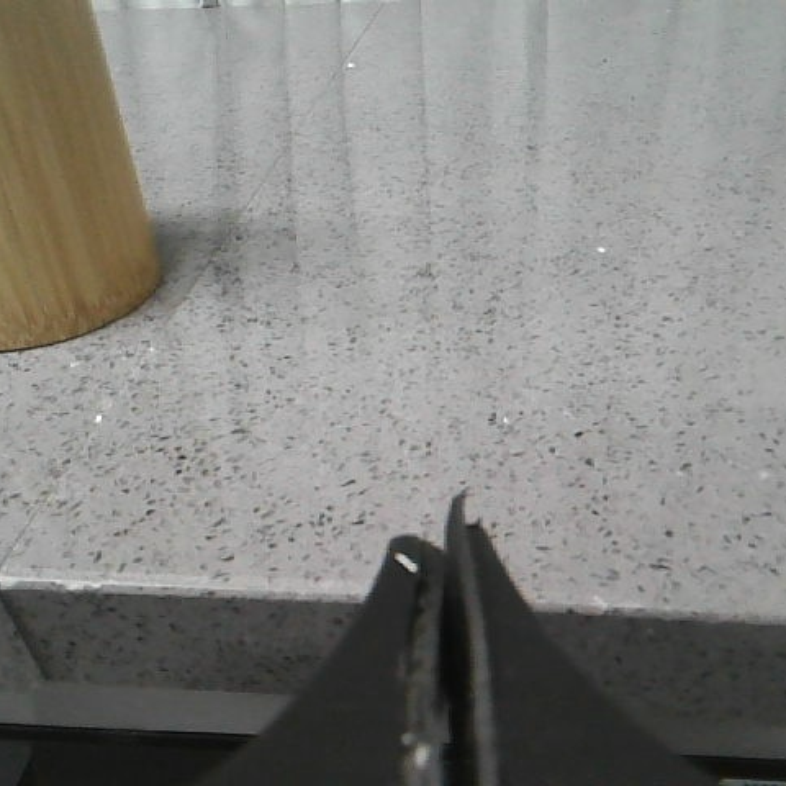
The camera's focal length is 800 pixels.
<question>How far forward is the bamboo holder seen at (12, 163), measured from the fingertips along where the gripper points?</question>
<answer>14.1 cm</answer>
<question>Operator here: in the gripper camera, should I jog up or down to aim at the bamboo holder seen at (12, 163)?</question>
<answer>up</answer>
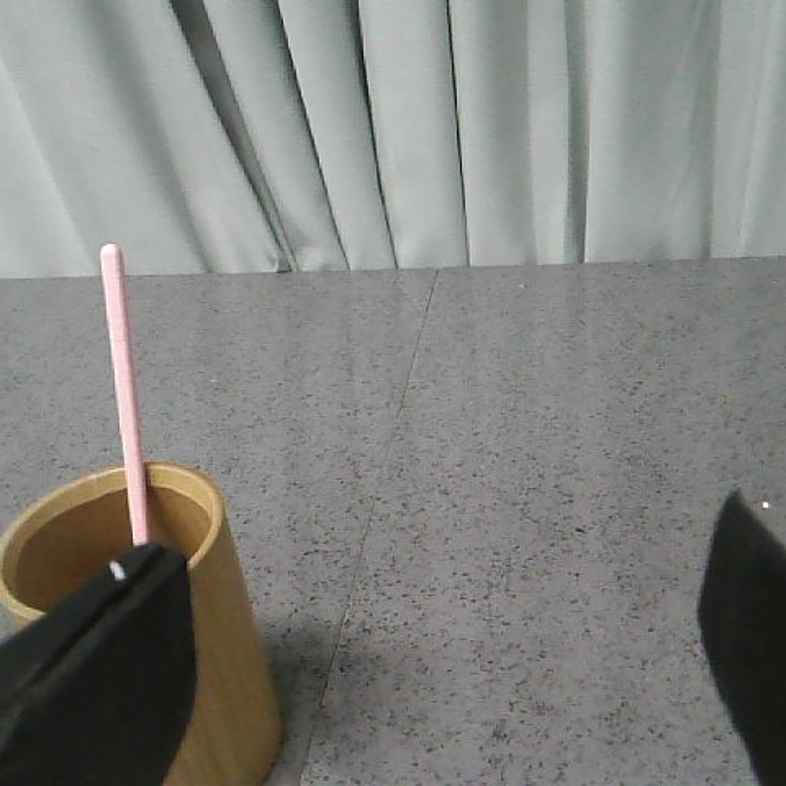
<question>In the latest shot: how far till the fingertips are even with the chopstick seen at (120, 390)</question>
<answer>19.6 cm</answer>
